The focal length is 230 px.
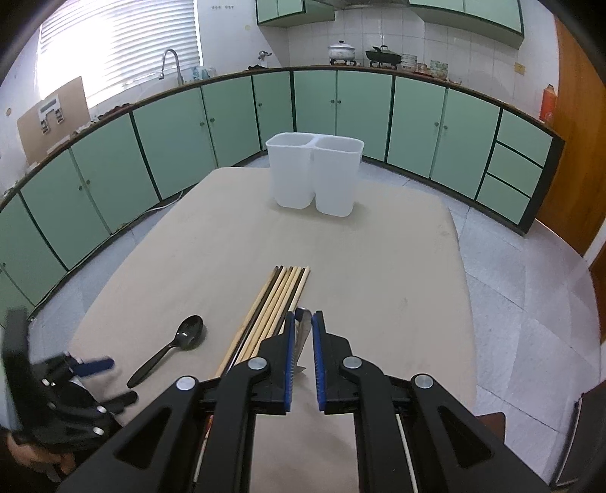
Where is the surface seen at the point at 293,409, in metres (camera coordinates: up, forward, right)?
(-0.147, 0.193, -0.009)

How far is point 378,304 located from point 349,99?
1745 millimetres

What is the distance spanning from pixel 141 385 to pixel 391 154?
1832 millimetres

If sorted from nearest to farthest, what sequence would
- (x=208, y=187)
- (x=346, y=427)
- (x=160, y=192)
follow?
(x=346, y=427) < (x=208, y=187) < (x=160, y=192)

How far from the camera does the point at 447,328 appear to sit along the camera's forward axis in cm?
23.9

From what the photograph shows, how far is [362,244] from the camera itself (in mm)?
347

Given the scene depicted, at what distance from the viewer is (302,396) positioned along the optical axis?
0.661 ft

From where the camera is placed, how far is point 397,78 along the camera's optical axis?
1100 millimetres

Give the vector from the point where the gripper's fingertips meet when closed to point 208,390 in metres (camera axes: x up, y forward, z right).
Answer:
(-0.009, -0.064, -0.033)

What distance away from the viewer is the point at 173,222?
1.366ft

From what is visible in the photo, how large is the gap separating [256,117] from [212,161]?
0.53 m

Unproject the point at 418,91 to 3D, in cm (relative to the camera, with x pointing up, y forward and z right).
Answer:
(106.7, 107.4, 74.2)

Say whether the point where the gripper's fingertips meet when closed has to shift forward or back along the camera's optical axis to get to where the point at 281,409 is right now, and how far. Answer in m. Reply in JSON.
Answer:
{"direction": "back", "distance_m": 0.068}

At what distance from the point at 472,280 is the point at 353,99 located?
4.813 ft

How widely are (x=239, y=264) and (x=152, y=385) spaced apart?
0.21 meters

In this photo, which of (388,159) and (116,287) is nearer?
(116,287)

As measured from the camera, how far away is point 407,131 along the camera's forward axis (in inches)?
51.85

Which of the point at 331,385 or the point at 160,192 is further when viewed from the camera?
the point at 160,192

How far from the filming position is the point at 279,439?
0.559 feet

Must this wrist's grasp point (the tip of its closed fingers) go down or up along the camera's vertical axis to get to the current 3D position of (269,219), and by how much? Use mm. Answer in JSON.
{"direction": "up", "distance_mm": 104}

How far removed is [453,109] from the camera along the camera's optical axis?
3.261 feet

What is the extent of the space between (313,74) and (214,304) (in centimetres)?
197.1

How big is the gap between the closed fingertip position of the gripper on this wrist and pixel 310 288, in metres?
0.17

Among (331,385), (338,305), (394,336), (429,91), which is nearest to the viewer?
(331,385)

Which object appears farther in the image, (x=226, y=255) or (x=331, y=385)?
(x=226, y=255)

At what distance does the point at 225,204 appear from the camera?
44.0 centimetres

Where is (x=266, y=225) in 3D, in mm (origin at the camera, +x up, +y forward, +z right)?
(56, 387, -62)
